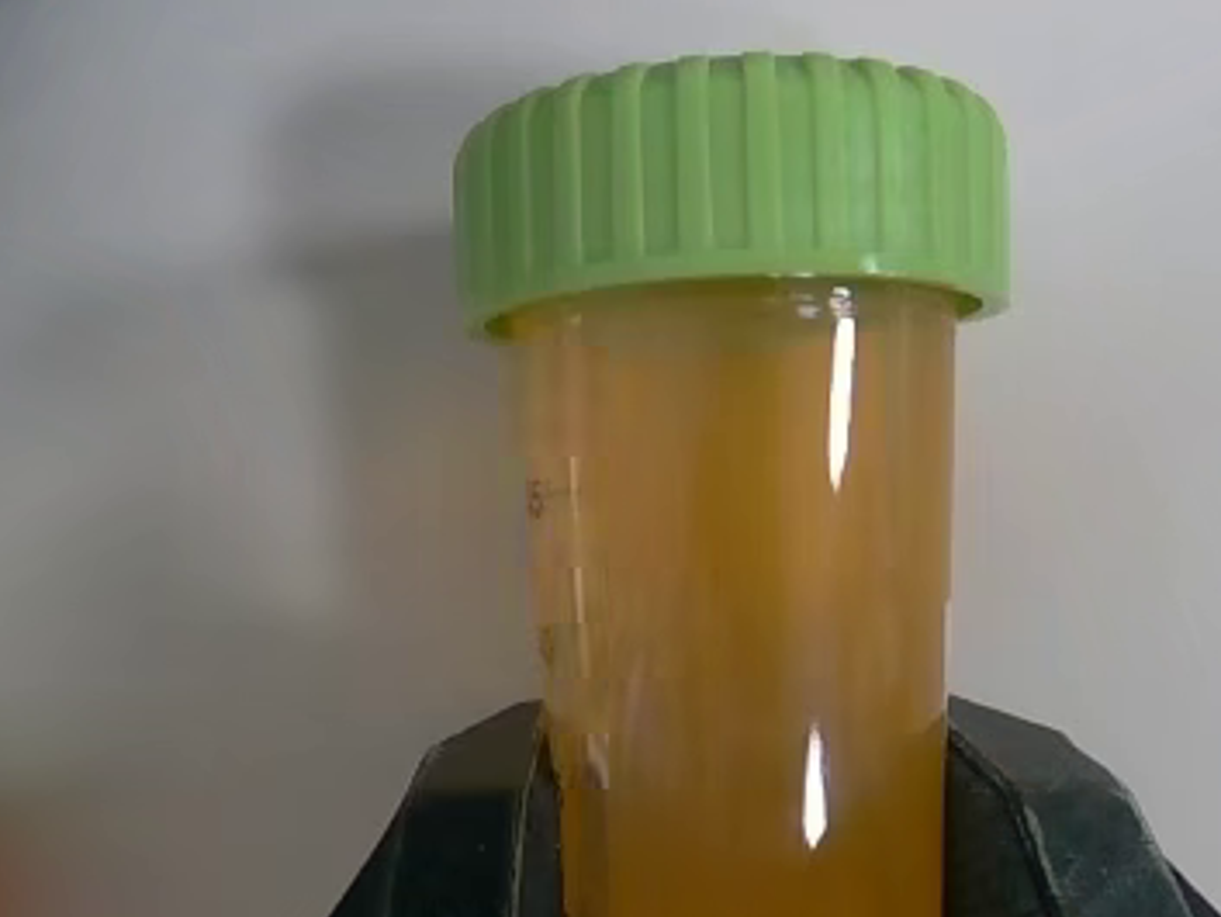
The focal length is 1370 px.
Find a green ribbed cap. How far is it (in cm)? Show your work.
Position in the image: (759, 164)
Edges: (458, 199), (1004, 176)
Span in pixels = √((1004 - 458)² + (199 - 176)²) = 546 px
Real span ≈ 3.3 cm
Depth = focal length × real span / span in pixels = 1370 × 3.3 / 546 = 8.3 cm
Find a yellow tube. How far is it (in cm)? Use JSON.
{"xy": [735, 441], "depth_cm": 7.9}
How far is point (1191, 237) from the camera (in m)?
0.10
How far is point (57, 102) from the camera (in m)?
0.11
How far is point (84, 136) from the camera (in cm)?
11.0
